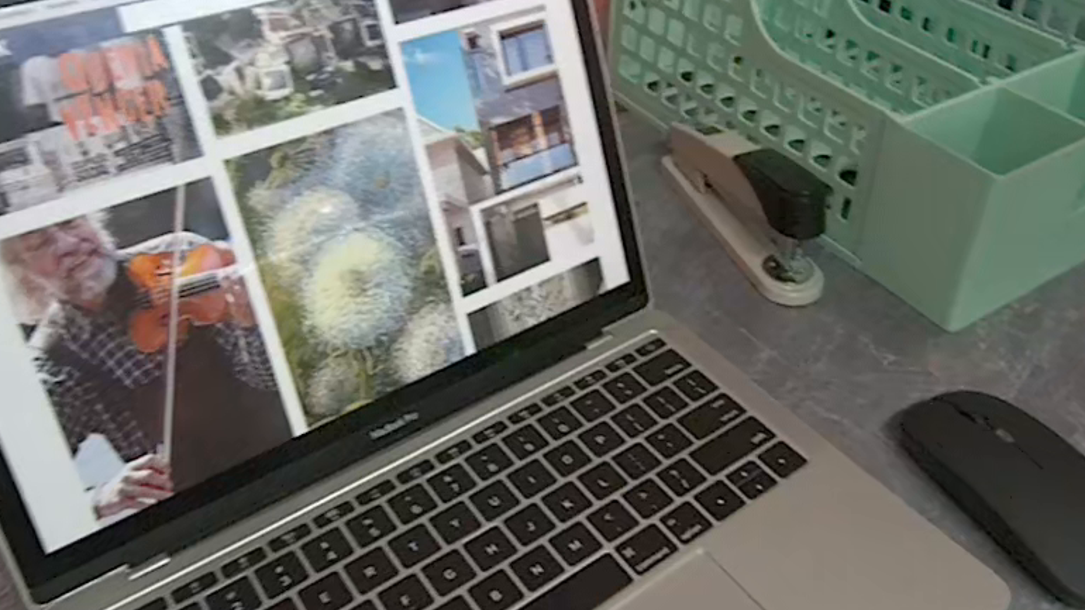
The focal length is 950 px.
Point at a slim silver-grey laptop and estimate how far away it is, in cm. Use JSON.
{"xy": [479, 609], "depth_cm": 35.9}
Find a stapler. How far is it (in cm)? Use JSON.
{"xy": [761, 203], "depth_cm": 51.3}
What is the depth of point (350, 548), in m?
0.379
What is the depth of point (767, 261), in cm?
53.6
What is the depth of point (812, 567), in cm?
37.8
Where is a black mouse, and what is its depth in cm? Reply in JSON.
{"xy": [1033, 492], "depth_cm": 39.5}
